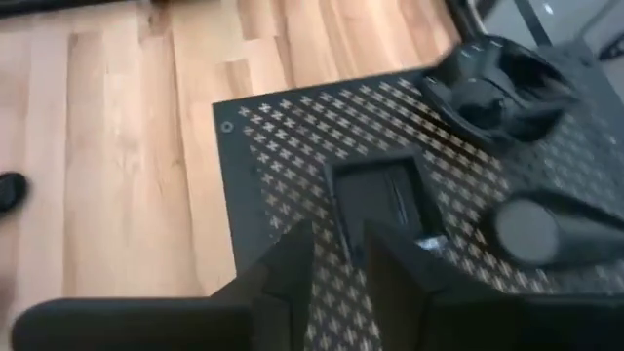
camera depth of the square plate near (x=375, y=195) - 0.207 m
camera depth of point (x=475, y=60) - 0.236 m
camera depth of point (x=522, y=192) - 0.208 m
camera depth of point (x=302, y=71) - 0.416 m
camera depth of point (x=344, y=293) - 0.206 m
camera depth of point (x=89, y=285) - 0.332 m
